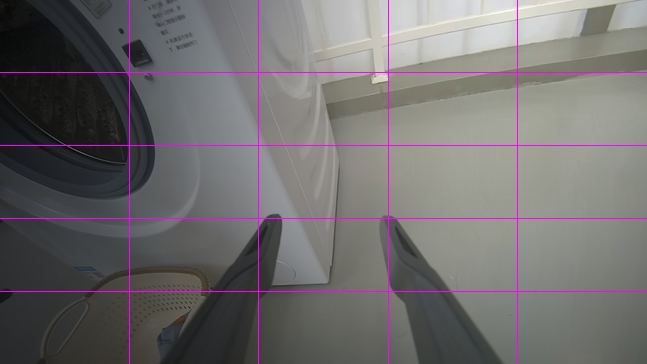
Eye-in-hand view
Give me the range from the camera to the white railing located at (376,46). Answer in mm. 959
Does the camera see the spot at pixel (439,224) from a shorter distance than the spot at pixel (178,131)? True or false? false
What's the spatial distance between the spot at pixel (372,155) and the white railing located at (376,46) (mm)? 474
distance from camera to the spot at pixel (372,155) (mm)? 797
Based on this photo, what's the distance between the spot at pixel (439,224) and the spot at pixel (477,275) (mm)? 127
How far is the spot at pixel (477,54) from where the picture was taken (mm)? 1034
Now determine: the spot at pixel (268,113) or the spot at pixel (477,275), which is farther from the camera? spot at pixel (477,275)
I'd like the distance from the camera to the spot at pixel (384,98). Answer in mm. 994
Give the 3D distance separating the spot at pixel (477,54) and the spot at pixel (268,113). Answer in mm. 1119
